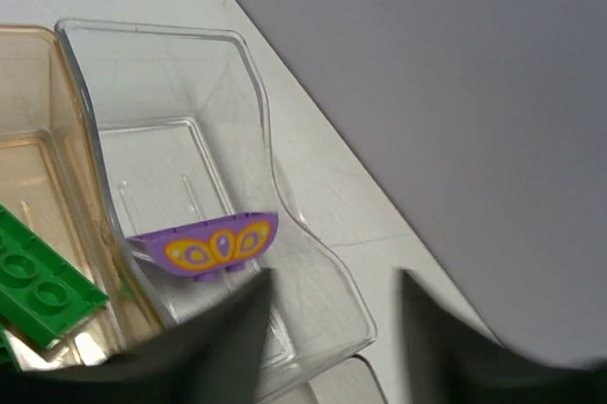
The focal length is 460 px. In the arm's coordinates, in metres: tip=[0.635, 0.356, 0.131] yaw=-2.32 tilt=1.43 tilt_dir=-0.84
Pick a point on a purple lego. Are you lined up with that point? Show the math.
Purple lego: pixel (199, 249)
Spot straight below the gripper: (237, 347)
Offset right in the image ≈ -0.031 m
Offset up in the image ≈ 0.037 m
Image right, in the arm's axes = (cos(yaw), sin(yaw)) = (cos(-2.32), sin(-2.32)) = (-0.681, -0.732)
Image up, in the arm's axes = (-sin(yaw), cos(yaw)) = (0.732, -0.681)
Move = offset right × image right + offset up × image up = -0.031 × (-0.681, -0.732) + 0.037 × (0.732, -0.681) = (0.048, -0.003) m
Target = tip + move = (0.635, 0.356) + (0.048, -0.003) = (0.683, 0.353) m
Length of the move = √(0.048² + (-0.003)²) = 0.048 m
Lined up (within 0.02 m)? 0.048 ≥ 0.02, so no
